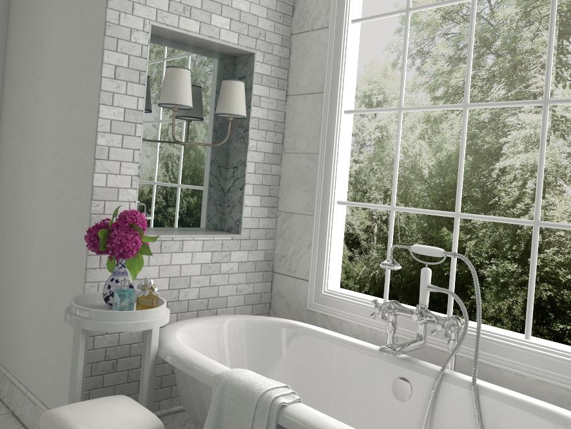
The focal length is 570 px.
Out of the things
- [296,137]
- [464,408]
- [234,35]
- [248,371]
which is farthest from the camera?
[296,137]

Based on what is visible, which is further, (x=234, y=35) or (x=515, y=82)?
(x=515, y=82)

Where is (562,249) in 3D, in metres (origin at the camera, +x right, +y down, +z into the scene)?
(3.53, 0.44, 7.24)

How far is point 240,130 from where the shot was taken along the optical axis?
11.3 ft

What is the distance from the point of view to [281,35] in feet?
11.5

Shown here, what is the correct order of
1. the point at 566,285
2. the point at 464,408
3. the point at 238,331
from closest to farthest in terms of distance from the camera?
the point at 464,408
the point at 238,331
the point at 566,285

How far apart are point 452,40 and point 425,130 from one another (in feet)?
4.62

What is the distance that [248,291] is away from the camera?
3.51m

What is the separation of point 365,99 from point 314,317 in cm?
694

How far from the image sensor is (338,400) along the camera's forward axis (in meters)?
2.77

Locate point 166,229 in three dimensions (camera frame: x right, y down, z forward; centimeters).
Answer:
(-68, 8, 330)

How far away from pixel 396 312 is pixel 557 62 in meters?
6.02

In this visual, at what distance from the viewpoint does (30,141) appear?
3.46 meters

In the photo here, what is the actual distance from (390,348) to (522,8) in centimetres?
681

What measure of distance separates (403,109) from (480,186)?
5582 millimetres

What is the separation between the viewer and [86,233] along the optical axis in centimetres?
282

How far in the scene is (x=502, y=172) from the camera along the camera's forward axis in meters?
7.84

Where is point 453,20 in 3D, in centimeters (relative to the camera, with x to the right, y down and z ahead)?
(253, -292, 843)

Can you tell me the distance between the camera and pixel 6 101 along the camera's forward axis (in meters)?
3.84

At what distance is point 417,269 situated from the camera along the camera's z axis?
885cm

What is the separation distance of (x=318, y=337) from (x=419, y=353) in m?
0.51

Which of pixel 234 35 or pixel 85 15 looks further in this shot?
pixel 234 35

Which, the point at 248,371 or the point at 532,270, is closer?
the point at 248,371
